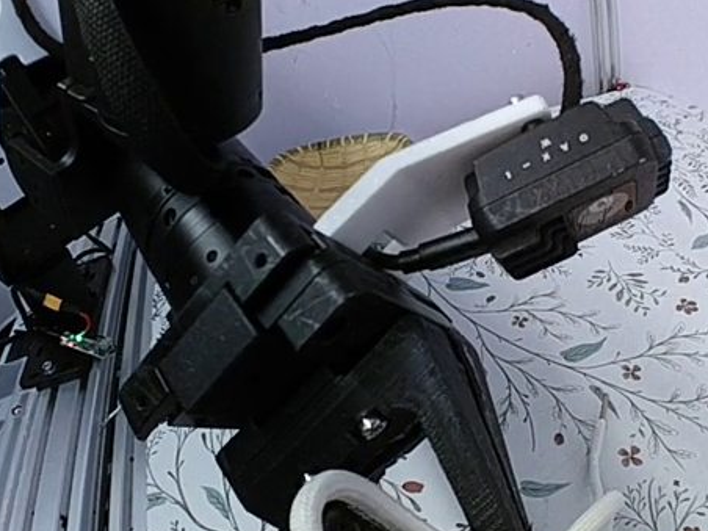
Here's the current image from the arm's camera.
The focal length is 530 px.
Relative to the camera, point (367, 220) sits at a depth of 137 mm.
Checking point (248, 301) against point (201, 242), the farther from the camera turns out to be point (201, 242).
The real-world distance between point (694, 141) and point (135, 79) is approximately 607 mm.
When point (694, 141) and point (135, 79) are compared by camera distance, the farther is point (694, 141).
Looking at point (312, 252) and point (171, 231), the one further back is point (171, 231).
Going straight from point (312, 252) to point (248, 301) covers 17 mm.
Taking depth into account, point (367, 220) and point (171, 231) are 65 mm apart.
